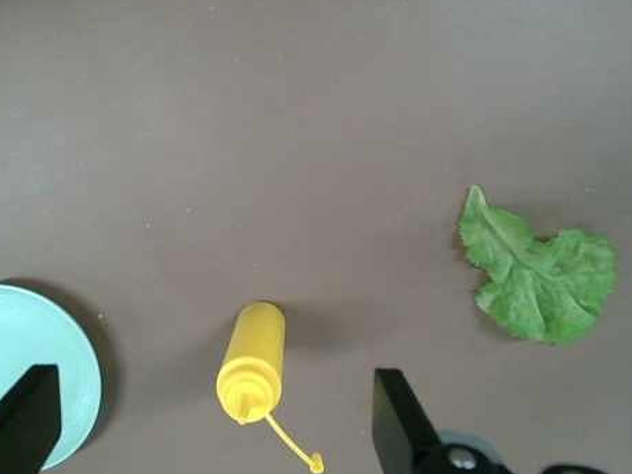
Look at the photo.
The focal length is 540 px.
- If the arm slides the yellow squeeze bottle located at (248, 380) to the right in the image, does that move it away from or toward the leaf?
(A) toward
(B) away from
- A
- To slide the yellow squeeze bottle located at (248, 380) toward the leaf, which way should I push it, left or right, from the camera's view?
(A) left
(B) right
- B
